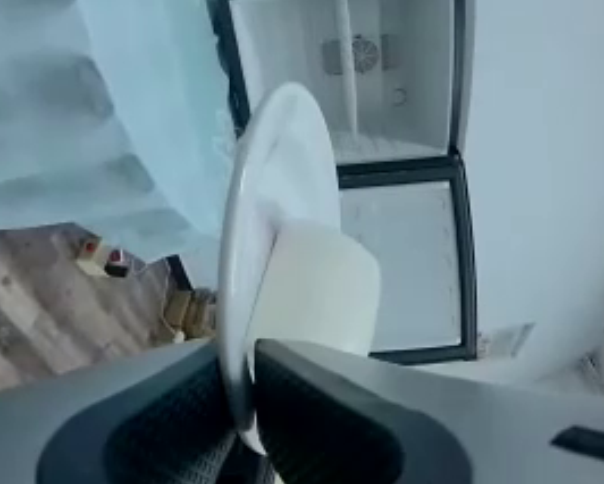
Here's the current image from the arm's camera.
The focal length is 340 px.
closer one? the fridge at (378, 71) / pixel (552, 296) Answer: fridge at (378, 71)
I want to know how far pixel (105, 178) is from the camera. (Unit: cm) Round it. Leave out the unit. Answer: 34
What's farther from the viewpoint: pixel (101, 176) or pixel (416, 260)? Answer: pixel (416, 260)
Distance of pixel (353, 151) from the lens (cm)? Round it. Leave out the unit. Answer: 73
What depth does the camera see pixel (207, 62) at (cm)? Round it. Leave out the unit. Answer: 50
